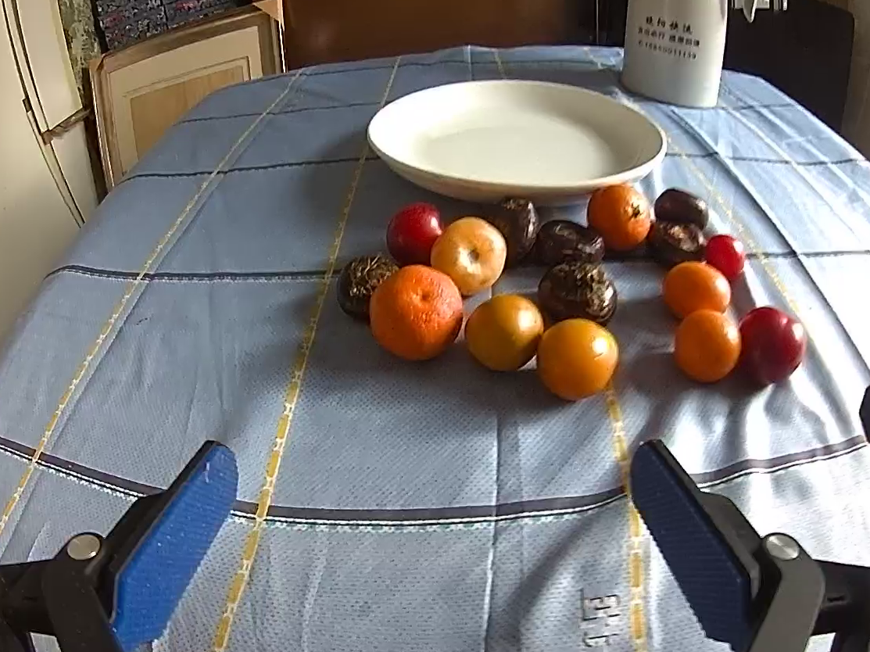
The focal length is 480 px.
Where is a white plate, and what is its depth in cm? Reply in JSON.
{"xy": [480, 137], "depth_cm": 43.3}
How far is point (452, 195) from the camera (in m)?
0.331
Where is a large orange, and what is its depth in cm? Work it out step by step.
Location: (415, 307)
Opposite edges: (383, 346), (450, 279)
Size in pixels = √((450 − 383)² + (346 − 279)²) = 95 px
Real size ≈ 4.7 cm
Distance = focal length × real size / size in pixels = 480 × 4.7 / 95 = 23.7 cm
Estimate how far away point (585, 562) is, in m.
0.158
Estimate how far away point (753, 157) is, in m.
0.414
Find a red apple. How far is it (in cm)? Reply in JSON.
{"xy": [775, 338], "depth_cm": 19.6}
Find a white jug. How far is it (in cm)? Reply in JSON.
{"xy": [675, 14], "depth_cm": 45.0}
